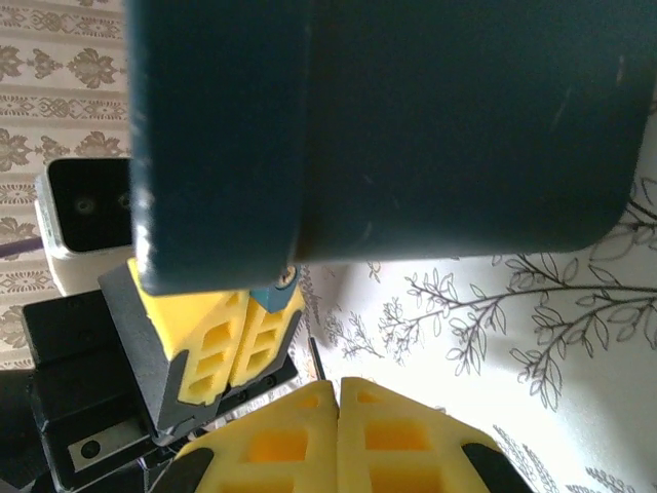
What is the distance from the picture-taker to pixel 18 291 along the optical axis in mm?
638

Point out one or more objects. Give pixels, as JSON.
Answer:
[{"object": "dark box", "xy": [411, 123]}]

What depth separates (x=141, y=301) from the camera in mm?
123

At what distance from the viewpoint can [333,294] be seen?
19.6cm

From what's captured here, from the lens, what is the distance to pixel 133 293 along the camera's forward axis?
12.6 centimetres

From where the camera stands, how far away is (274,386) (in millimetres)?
185

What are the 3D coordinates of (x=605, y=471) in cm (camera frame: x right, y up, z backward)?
(5.5, -4.5, -7.9)

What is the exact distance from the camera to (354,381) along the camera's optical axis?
0.088 meters

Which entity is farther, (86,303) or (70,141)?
(70,141)

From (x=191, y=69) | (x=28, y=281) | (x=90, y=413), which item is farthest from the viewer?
(x=28, y=281)

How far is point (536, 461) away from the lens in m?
0.094

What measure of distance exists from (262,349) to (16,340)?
27.25 inches

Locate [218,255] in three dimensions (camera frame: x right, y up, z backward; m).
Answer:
(-0.014, -0.001, -0.049)

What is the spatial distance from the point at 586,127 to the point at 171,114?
0.195 ft

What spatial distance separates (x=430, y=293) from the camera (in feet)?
0.415

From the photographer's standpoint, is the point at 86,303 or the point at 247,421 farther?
the point at 86,303

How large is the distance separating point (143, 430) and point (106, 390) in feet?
0.068

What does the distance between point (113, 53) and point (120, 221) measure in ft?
2.209
